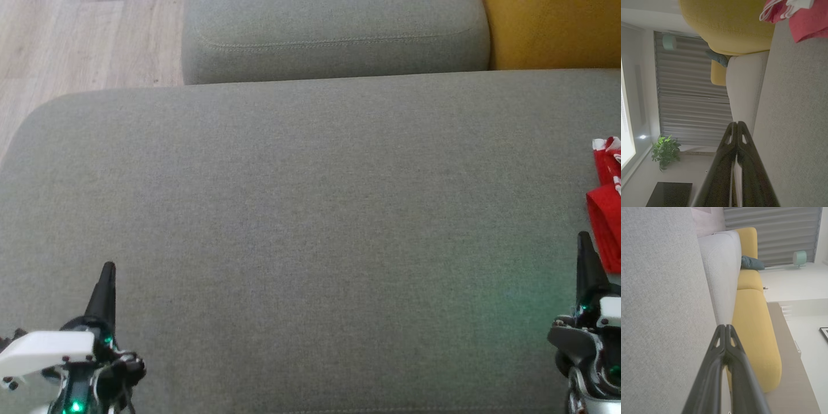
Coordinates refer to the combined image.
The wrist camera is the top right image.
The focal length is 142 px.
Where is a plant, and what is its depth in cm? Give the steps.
Pixel: (665, 149)
Endpoints: (657, 139), (672, 162)
Apparent size = √((672 − 657)² + (162 − 139)²) = 27 px
True size ≈ 68.9 cm
Depth = focal length × true size ÷ apparent size = 142 × 68.9 ÷ 27 = 362.4 cm
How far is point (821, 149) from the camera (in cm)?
16.0
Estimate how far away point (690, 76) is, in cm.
364.8
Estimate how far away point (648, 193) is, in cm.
275.2
